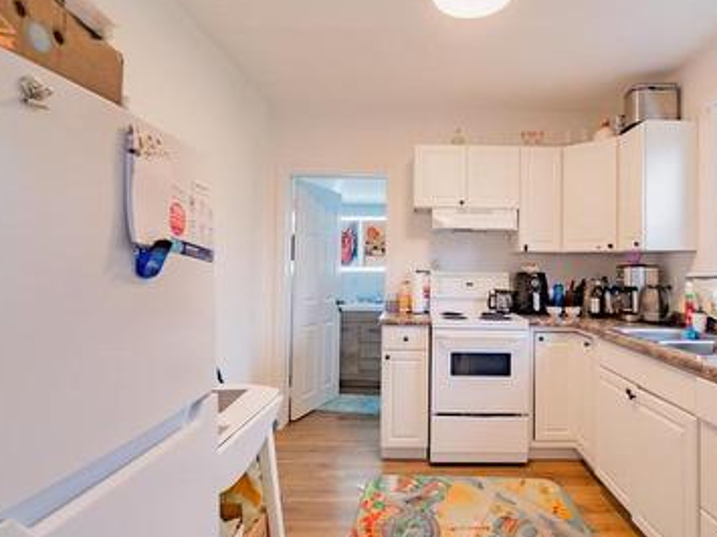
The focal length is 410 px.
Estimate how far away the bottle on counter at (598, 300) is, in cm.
296.1
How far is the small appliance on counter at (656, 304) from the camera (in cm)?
268.4
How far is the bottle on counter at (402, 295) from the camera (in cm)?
322.7
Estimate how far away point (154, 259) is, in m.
0.675
